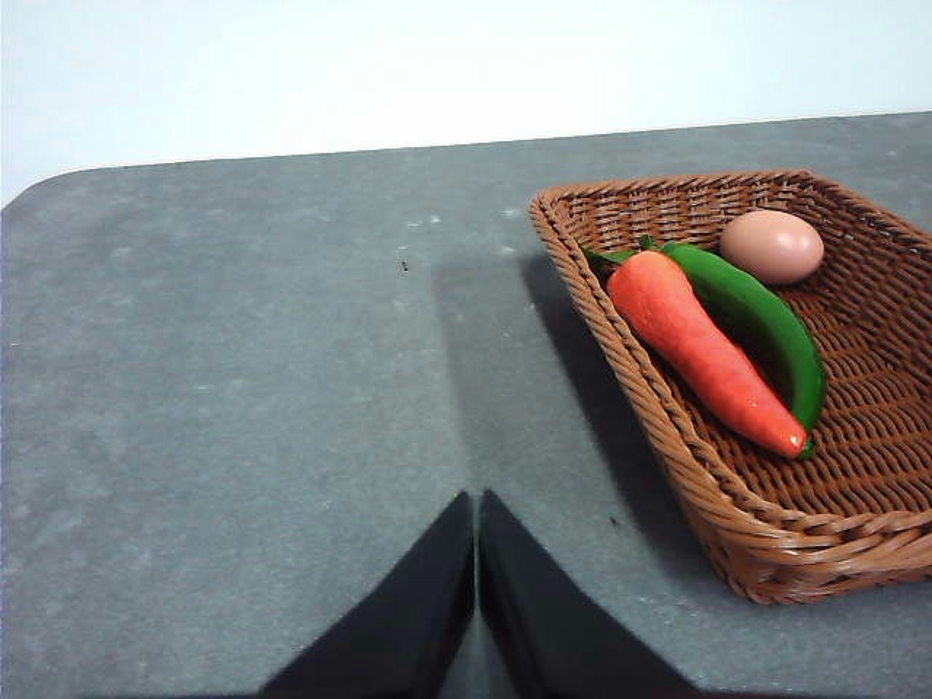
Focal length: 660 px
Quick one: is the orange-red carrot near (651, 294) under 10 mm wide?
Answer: nope
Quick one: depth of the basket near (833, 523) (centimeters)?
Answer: ~18.7 cm
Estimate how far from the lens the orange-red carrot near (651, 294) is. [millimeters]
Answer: ~337 mm
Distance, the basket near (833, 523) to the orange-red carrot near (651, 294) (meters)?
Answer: ~0.169 m
